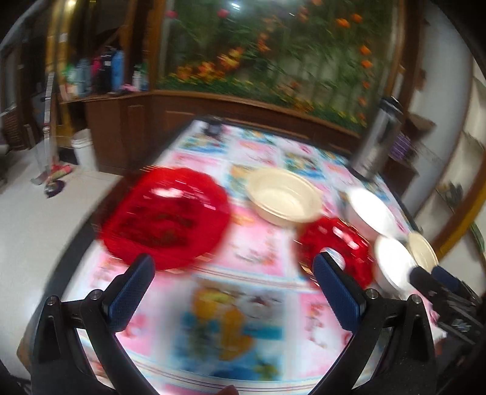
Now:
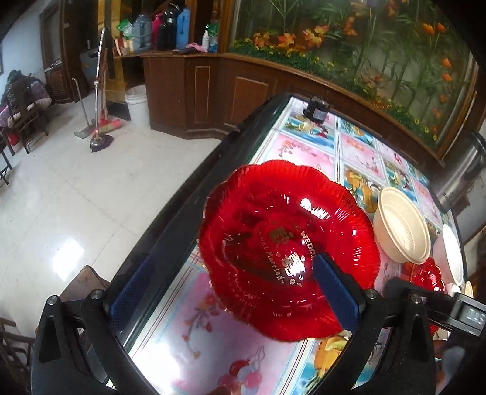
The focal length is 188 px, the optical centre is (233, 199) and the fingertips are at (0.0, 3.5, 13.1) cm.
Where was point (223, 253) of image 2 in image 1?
[119, 232]
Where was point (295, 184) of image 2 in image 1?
[169, 181]
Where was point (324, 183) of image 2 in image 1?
[189, 176]
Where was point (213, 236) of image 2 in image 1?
[113, 224]
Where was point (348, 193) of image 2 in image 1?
[208, 178]
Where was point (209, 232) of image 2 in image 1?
[111, 220]
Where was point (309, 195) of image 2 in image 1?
[178, 186]
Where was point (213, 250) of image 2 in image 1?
[113, 231]
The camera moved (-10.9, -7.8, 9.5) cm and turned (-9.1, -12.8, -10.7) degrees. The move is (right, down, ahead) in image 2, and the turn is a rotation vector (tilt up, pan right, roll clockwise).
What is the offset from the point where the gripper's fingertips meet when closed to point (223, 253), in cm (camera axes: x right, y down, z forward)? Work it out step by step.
Same point in image 1: (119, 232)
Lens distortion: large, but it mostly cancels out here
Without the rotation = (119, 232) rotated by (9.1, 12.8, 10.7) degrees = (170, 184)
Parallax in y = 184 - 253 = -69 px
Pixels from centre = 184 - 199 = -15 px
Depth = (focal length × move down - pixels from centre × move ahead) / parallax = (188 × (-7.8) - (-15) × 9.5) / (-69) = (-1466.4 - (-142.5)) / (-69) = -1323.9 / (-69) = 19.2 cm
Right of the camera ≈ -1.1 cm
Down from the camera ≈ 5.8 cm
From the fingertips = (right, down, depth) - fingertips = (-1.1, 5.8, 19.2) - (0.0, 3.5, 13.1) = (-1.1, 2.3, 6.1) cm
Between the fingers? no
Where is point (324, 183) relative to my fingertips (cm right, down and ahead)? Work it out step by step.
Same point in image 1: (189, 176)
Lens distortion: too large to triangulate
Depth by eye ≈ 22.1 cm
Right of the camera ≈ 11.7 cm
Down from the camera ≈ -1.9 cm
From the fingertips = (right, down, depth) - fingertips = (11.7, -1.9, 22.1) - (0.0, 3.5, 13.1) = (11.7, -5.4, 9.0) cm
Between the fingers? no
